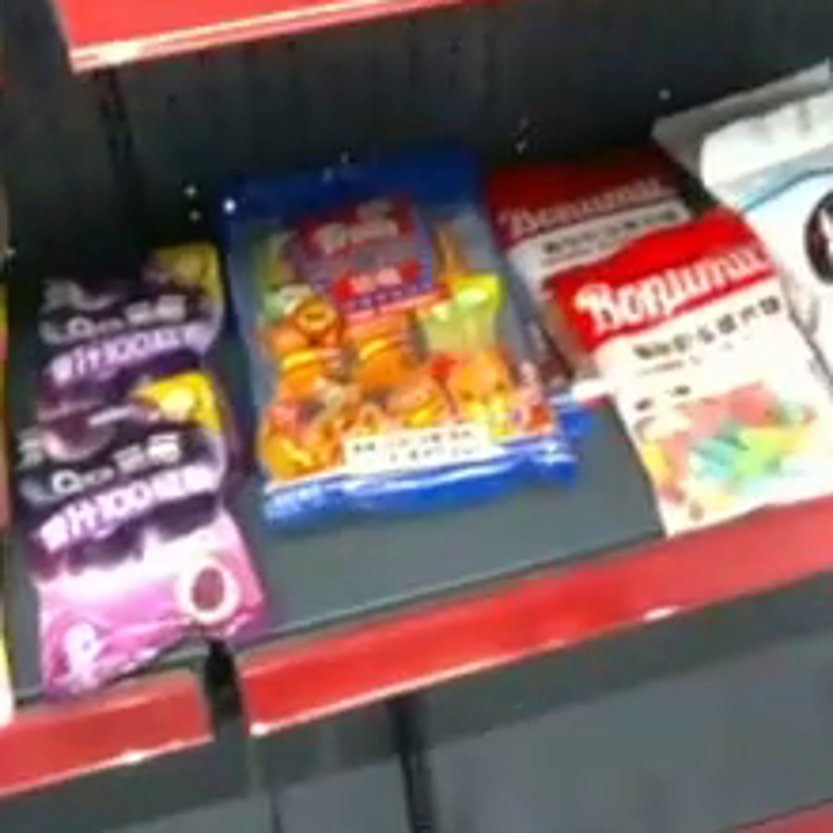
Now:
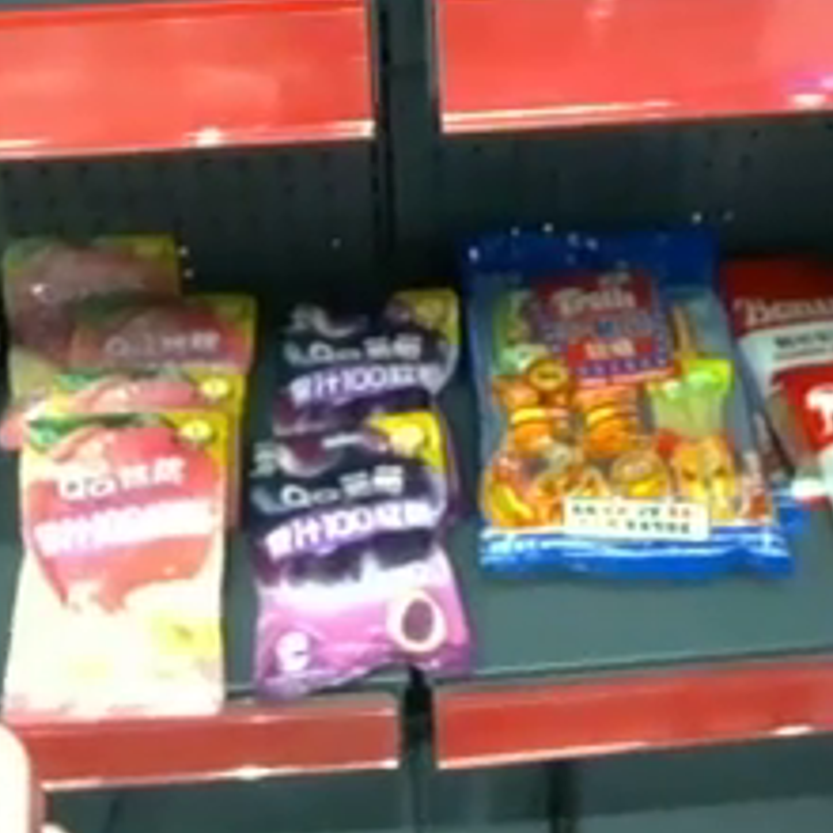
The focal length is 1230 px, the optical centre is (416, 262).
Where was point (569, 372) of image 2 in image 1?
[337, 310]
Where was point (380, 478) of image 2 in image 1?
[155, 449]
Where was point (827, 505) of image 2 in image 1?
[608, 403]
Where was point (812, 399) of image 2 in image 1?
[580, 300]
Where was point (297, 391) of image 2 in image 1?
[58, 372]
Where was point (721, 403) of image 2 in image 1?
[493, 318]
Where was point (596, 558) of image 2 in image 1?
[382, 494]
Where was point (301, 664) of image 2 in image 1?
[90, 656]
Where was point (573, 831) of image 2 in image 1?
[423, 765]
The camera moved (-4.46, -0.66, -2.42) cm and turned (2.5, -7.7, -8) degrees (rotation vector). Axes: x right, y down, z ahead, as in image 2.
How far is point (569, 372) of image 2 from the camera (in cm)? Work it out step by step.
Match in image 1: (337, 310)
Lens distortion: small
Corrected for the turn = (337, 310) rotated by (-2.5, 7.7, 8) degrees = (492, 364)
Parallax in x = 492 - 569 = -77 px
Pixels from centre = 492 - 416 = 76 px
Depth = (focal length · move right - pixels from centre · move ahead) / parallax = (1230 · (-4.46) - 76 · (-2.42)) / (-77) = (-5485.8 - (-183.92)) / (-77) = -5301.88 / (-77) = 68.9 cm
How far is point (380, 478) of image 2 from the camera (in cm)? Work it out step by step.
Match in image 1: (155, 449)
Lens distortion: small
Corrected for the turn = (155, 449) rotated by (-2.5, 7.7, 8) degrees = (296, 473)
Parallax in x = 296 - 380 = -84 px
Pixels from centre = 296 - 416 = -120 px
Depth = (focal length · move right - pixels from centre · move ahead) / parallax = (1230 · (-4.46) - (-120) · (-2.42)) / (-84) = (-5485.8 - 290.4) / (-84) = -5776.2 / (-84) = 68.8 cm
